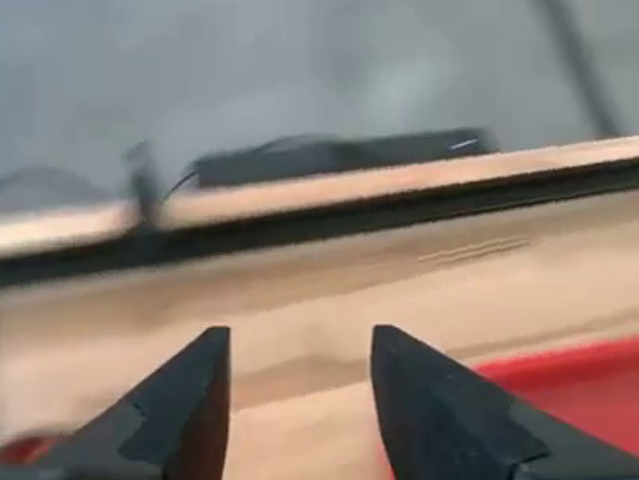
From where this photo was taken, how far away is the spot at pixel x=220, y=138?
A. 368 millimetres
B. 710 millimetres
C. 1369 millimetres
Answer: C
From where this photo was taken, how far away is the spot at pixel x=119, y=239?
A. 1365 millimetres
B. 326 millimetres
C. 667 millimetres
D. 2792 millimetres
Answer: B
From where this photo was taken, how far away is the spot at pixel x=518, y=120?
A. 3430 millimetres
B. 1603 millimetres
Answer: B
From where this photo was taken, how far away is the spot at pixel x=278, y=321?
A. 91 millimetres
B. 351 millimetres
C. 224 millimetres
D. 143 millimetres
Answer: B
From where this photo was taken, how far away is the spot at pixel x=59, y=282?
A. 323 millimetres
B. 176 millimetres
C. 96 millimetres
Answer: A
From where this photo was taken, how far away is the spot at pixel x=343, y=345?
A. 357 millimetres
B. 666 millimetres
Answer: A
What is the true 3D distance from the spot at pixel x=525, y=96 to the spot at pixel x=518, y=120?
A. 176 millimetres
B. 87 millimetres
C. 124 millimetres
Answer: B
How far away from the viewer does the spot at pixel x=525, y=96 sit?
A. 1637 millimetres
B. 541 millimetres
C. 941 millimetres
Answer: A
